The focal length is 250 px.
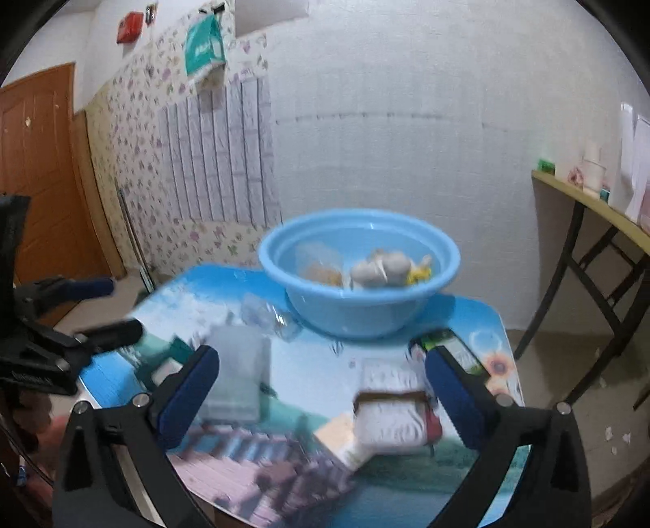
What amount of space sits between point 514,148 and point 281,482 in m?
0.92

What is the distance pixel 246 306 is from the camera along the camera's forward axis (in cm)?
31.1

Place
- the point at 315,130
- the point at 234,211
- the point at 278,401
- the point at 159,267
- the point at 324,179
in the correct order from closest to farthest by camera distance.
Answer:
1. the point at 278,401
2. the point at 315,130
3. the point at 324,179
4. the point at 234,211
5. the point at 159,267

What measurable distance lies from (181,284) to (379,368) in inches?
15.61

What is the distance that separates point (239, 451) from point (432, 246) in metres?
0.34

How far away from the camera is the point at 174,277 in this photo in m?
1.39

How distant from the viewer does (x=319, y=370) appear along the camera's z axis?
25.4 centimetres

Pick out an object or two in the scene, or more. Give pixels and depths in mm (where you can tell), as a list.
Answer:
- black phone (450,349)
- brown door (36,179)
- grey flat case (237,374): 211 mm
- white plush toy (381,268): 211 mm
- brown strap (387,396): 166 mm
- blue basin (357,313): 246 mm

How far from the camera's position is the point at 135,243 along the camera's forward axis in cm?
111.9

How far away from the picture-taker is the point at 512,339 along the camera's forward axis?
844mm

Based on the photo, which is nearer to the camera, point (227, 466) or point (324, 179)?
point (227, 466)

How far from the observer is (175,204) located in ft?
3.51

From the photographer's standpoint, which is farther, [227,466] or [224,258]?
[224,258]

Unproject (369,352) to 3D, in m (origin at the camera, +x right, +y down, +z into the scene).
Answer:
(0.054, 0.090, 0.273)

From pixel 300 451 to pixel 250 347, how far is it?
0.12 meters

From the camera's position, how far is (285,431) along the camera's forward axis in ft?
0.63

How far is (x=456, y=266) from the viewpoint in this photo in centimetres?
24.5

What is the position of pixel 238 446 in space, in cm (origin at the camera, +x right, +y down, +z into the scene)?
(-7.5, 15.4, 17.4)
